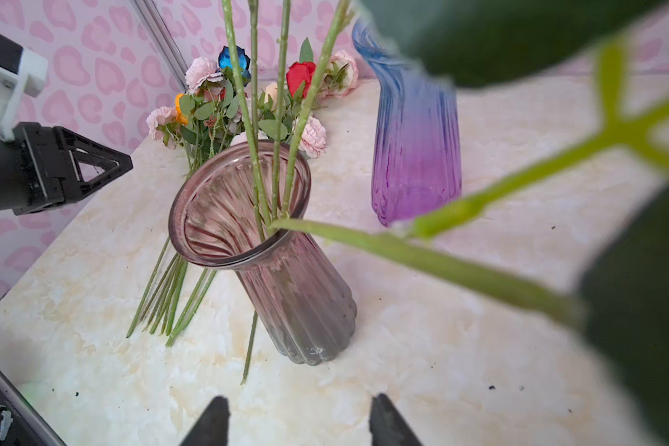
[request] To grab the purple vase @ x=417, y=144 from the side while staying clear of the smoky pink vase @ x=300, y=296, approach from its right or left side, camera's view?
[reply] right
[request] If the photo were rotated 180 degrees, which side of the smoky pink vase @ x=300, y=296 would the purple vase @ x=417, y=144 be on, right or left?
[reply] left
